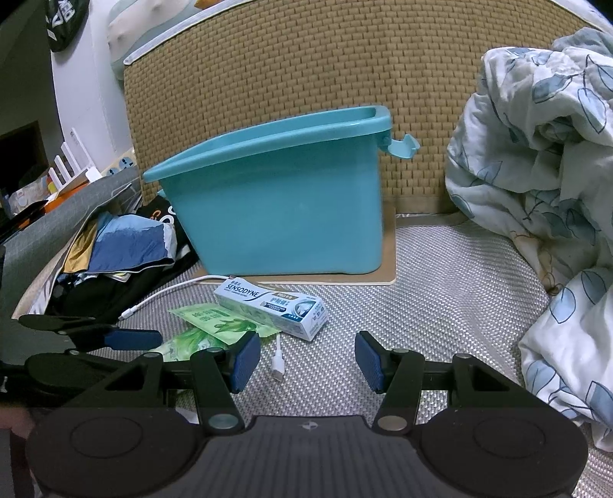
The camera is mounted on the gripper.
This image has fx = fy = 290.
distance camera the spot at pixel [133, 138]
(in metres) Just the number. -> 0.483
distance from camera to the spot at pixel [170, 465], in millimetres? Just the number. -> 39
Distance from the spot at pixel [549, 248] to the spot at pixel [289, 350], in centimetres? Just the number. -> 26.0
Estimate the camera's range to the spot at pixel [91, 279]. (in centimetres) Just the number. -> 33.0
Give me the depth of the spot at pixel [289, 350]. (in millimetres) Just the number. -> 226
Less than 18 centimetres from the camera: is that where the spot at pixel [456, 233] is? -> no
